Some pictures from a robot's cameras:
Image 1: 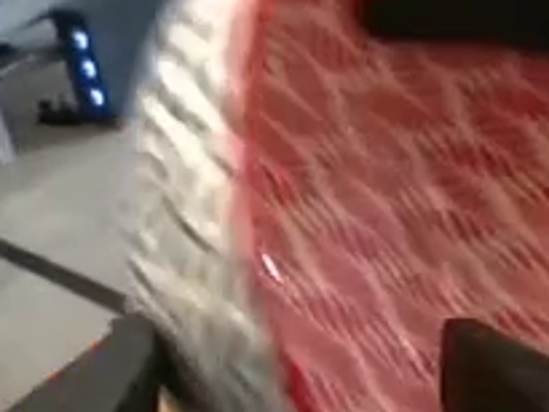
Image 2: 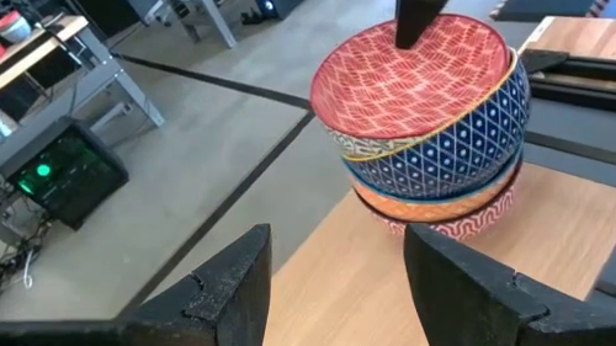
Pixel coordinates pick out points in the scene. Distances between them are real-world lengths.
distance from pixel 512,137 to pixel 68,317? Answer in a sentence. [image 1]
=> That's roughly 2.08 meters.
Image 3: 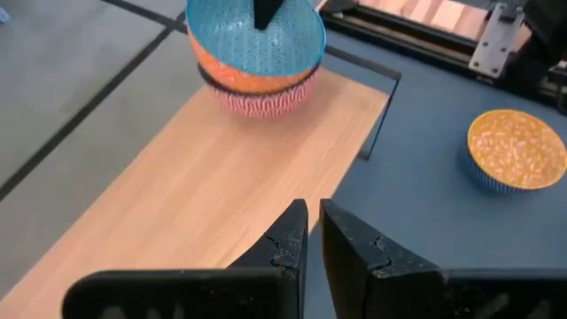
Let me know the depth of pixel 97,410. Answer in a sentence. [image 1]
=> The camera is 0.08 meters from pixel 97,410.
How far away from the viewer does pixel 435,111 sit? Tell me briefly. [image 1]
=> About 0.17 meters from the camera.
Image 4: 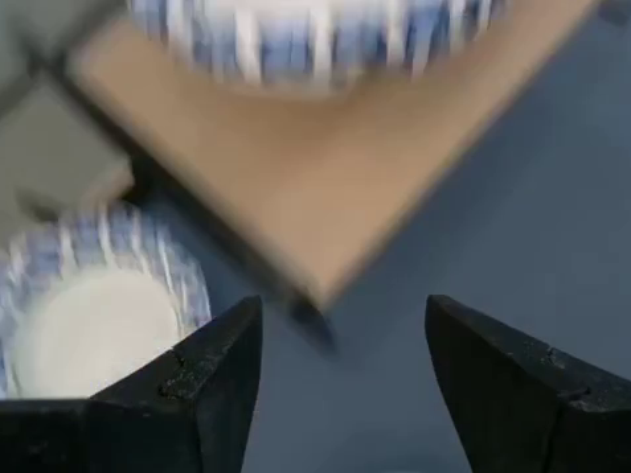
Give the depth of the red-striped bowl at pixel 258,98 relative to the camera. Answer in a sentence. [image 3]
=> It's roughly 0.25 meters from the lens.
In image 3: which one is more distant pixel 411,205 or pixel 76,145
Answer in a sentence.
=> It would be pixel 76,145.
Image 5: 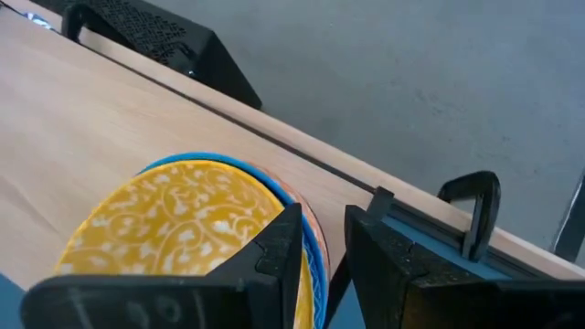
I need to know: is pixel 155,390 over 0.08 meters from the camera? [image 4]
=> No
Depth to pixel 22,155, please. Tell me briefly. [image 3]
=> Maybe 1.32 meters.
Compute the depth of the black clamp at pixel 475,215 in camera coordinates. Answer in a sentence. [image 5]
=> The depth is 0.31 meters.
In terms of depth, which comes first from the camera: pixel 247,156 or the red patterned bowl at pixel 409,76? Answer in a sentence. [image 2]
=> The red patterned bowl at pixel 409,76 is nearer.
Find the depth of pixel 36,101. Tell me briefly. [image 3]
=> Around 1.48 meters.
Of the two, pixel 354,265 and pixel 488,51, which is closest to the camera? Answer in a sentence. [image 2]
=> Pretty sure it's pixel 488,51.
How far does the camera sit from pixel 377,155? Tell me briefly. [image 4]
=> Looks like 0.21 meters.
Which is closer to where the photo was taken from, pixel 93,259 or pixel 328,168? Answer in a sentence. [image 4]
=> Pretty sure it's pixel 328,168.
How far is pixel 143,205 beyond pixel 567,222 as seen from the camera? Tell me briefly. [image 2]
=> 1.78 meters.
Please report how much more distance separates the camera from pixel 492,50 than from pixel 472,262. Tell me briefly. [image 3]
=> 0.13 meters.
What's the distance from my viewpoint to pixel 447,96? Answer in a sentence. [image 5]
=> It's about 1.13 meters away.
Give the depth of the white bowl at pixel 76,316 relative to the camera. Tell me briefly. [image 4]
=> About 0.35 meters.
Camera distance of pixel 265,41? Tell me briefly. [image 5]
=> Depth: 1.26 meters.
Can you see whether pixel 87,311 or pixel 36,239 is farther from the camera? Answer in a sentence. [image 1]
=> Pixel 36,239 is farther.
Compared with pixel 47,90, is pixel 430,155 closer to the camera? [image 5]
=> No
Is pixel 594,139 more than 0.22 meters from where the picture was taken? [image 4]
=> Yes
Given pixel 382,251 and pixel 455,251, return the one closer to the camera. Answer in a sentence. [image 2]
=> Pretty sure it's pixel 455,251.
